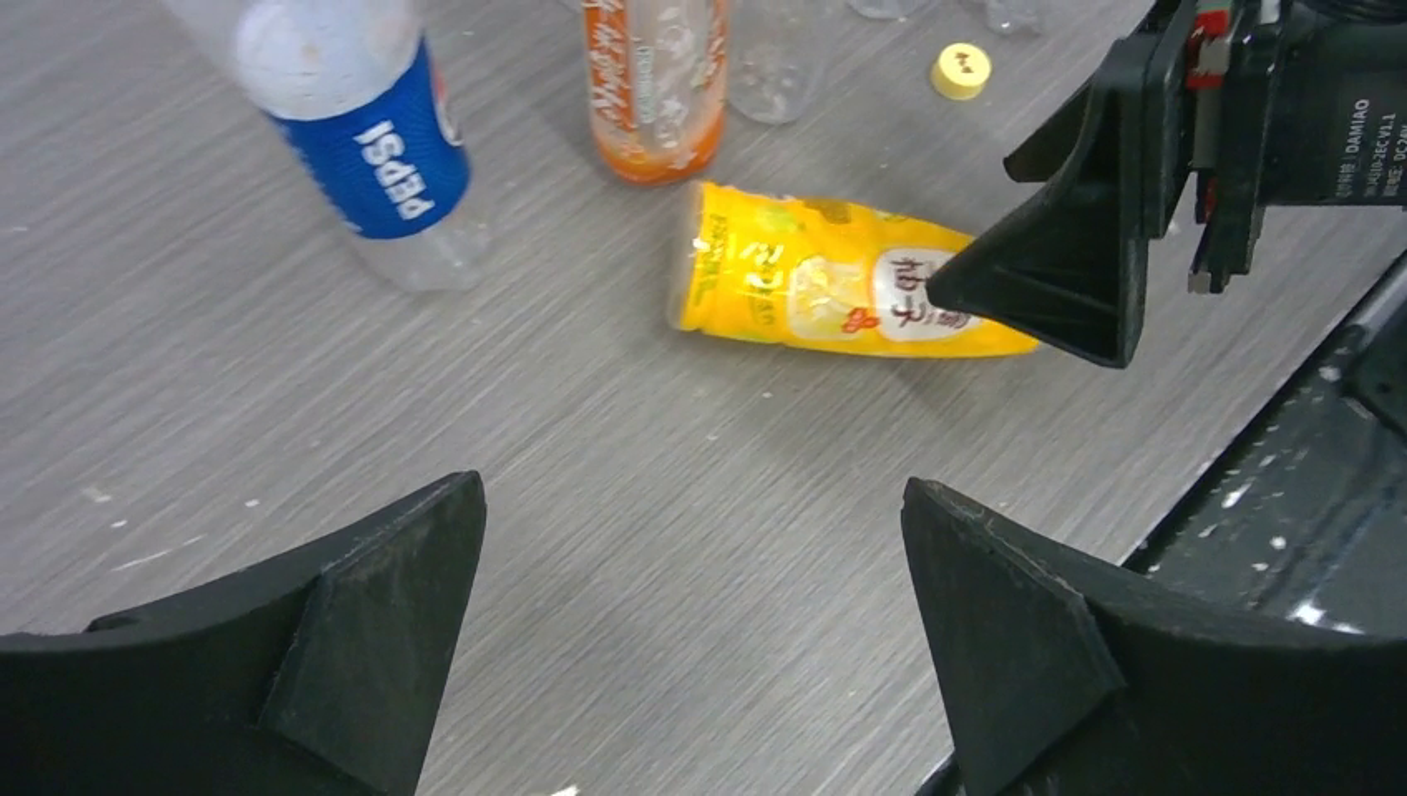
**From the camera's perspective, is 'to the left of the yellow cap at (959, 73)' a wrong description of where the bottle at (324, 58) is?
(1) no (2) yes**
(1) no

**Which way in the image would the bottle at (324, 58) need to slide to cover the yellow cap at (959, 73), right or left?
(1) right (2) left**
(1) right

